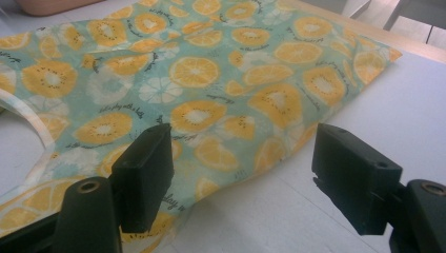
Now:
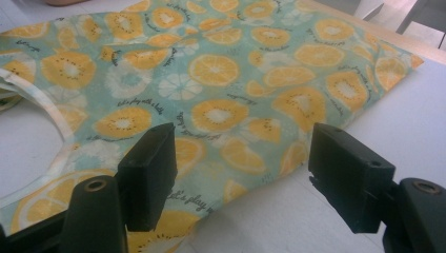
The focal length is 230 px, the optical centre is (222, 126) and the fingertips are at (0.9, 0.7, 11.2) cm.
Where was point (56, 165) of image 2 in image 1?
[33, 175]
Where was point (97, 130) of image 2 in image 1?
[77, 137]
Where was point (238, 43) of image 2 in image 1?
[218, 45]
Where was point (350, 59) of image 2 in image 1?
[327, 55]
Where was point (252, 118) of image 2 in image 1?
[229, 117]
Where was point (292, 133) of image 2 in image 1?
[267, 129]
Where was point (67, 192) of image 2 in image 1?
[43, 200]
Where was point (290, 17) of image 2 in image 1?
[271, 17]
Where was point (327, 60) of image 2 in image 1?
[306, 57]
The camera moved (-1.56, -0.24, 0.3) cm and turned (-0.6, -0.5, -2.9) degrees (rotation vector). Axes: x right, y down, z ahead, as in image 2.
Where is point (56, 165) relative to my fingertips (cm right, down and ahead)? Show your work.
In image 1: (33, 175)
Lens distortion: small
Without the rotation = (33, 175) rotated by (0.6, 0.5, 2.9) degrees = (35, 163)
Parallax in x = 35 - 56 = -21 px
Pixels from centre = 35 - 222 = -187 px
Depth = (focal length * move right - pixels from centre * move ahead) / parallax = (230 * (-1.56) - (-187) * 0.3) / (-21) = (-358.8 - (-56.1)) / (-21) = -302.7 / (-21) = 14.4 cm
Right of the camera ≈ -10.6 cm
Down from the camera ≈ 2.5 cm
Offset = (right, down, depth) - fingertips = (-10.6, 2.5, 14.4) - (0.9, 0.7, 11.2) = (-11.5, 1.8, 3.2) cm
Between the fingers? no
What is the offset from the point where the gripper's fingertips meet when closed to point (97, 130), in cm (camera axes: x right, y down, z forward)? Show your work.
In image 1: (77, 137)
Lens distortion: small
Without the rotation = (77, 137) rotated by (0.6, 0.5, 2.9) degrees = (80, 127)
Parallax in x = 80 - 97 = -17 px
Pixels from centre = 80 - 222 = -142 px
Depth = (focal length * move right - pixels from centre * move ahead) / parallax = (230 * (-1.56) - (-142) * 0.3) / (-17) = (-358.8 - (-42.6)) / (-17) = -316.2 / (-17) = 18.6 cm
Right of the camera = (x - centre x) * depth / focal length = (97 - 222) * 18.6 / 230 = -10.1 cm
Down from the camera = (y - centre y) * depth / focal length = (130 - 126) * 18.6 / 230 = 0.3 cm
Offset = (right, down, depth) - fingertips = (-10.1, 0.3, 18.6) - (0.9, 0.7, 11.2) = (-11.0, -0.4, 7.4) cm
Between the fingers? no
